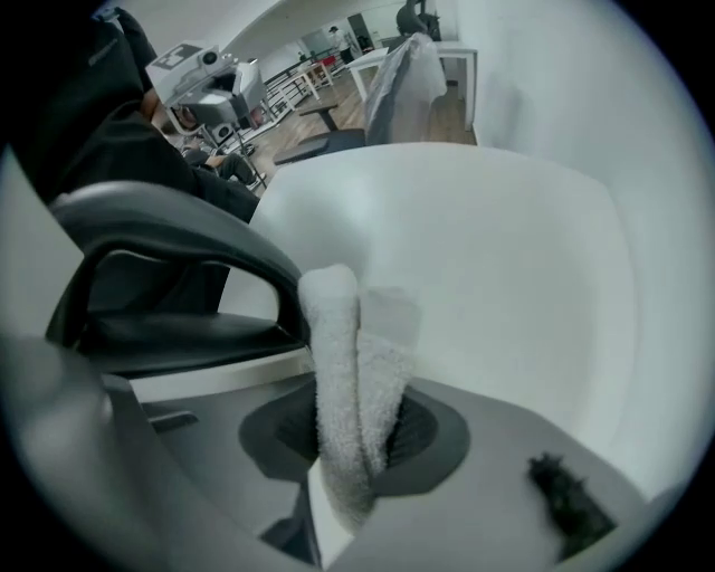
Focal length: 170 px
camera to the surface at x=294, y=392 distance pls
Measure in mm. 69
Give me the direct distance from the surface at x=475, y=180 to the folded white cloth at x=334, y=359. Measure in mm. 231
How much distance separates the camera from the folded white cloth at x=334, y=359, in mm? 72
